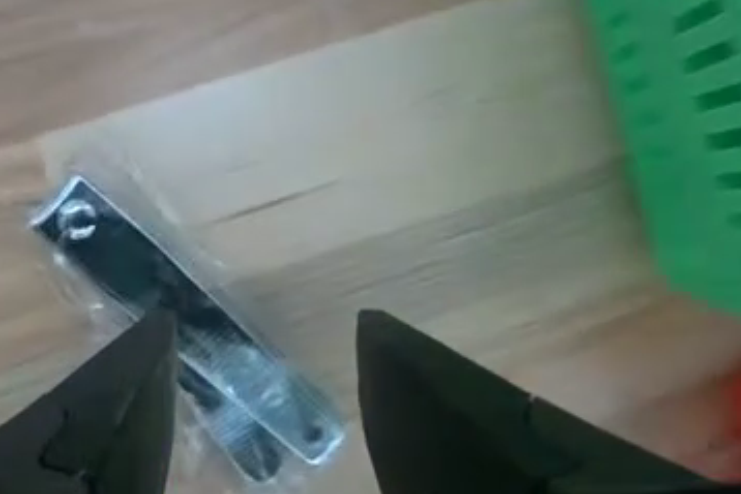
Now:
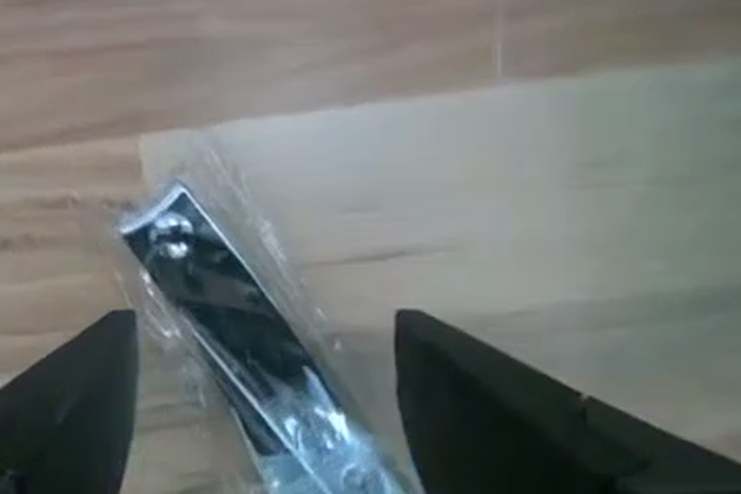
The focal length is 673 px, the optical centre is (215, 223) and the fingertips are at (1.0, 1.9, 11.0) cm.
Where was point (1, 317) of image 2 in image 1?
out of view
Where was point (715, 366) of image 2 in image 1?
[554, 249]
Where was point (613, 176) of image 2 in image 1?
[447, 103]
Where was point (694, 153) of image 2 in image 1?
[509, 73]
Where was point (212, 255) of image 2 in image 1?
[116, 231]
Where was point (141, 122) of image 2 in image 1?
[38, 125]
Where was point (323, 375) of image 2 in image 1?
[233, 318]
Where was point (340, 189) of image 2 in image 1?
[220, 153]
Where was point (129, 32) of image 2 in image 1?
[12, 45]
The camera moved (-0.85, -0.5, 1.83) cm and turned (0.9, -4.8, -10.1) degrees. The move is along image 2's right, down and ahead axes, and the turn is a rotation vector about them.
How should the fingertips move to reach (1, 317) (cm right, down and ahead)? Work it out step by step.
In image 1: out of view, so can't triangulate
Estimated depth ≈ 14.0 cm
Right of the camera = (x − centre x) × depth ÷ focal length = (1 − 215) × 14.0 ÷ 673 = -4.5 cm
Down from the camera = (y − centre y) × depth ÷ focal length = (317 − 223) × 14.0 ÷ 673 = 2.0 cm
From the fingertips = (right, down, depth) − fingertips = (-4.5, 2.0, 14.0) − (1.0, 1.9, 11.0) = (-5.5, 0.1, 3.0) cm
Between the fingers? no
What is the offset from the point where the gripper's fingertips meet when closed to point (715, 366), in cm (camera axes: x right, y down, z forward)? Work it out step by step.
In image 1: (554, 249)
Lens distortion: small
With the camera's turn undone = (554, 249) rotated by (-0.9, 4.8, 10.1) degrees = (617, 328)
Shift in x = 617 − 715 = -98 px
Pixels from centre = 617 − 215 = 402 px
Depth = (focal length × move right − pixels from centre × move ahead) ÷ shift = (673 × (-0.85) − 402 × 1.83) ÷ (-98) = (-572.05 − 735.66) ÷ (-98) = -1307.71 ÷ (-98) = 13.3 cm
Right of the camera ≈ 10.0 cm
Down from the camera ≈ 2.9 cm
From the fingertips = (right, down, depth) − fingertips = (10.0, 2.9, 13.3) − (1.0, 1.9, 11.0) = (9.0, 1.0, 2.3) cm
Between the fingers? no
